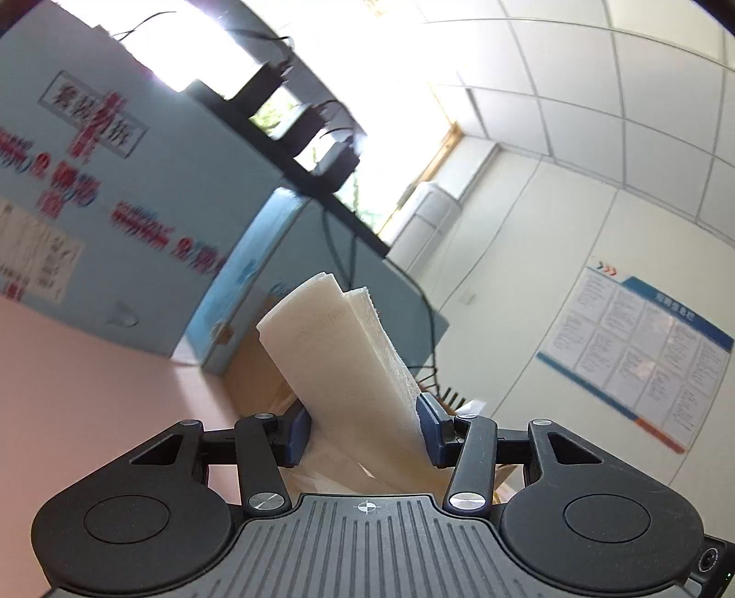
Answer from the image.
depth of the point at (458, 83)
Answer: 2.1 meters
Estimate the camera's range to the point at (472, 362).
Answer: 2.0 meters
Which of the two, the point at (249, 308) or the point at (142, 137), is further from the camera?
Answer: the point at (249, 308)
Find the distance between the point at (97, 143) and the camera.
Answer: 0.2 meters
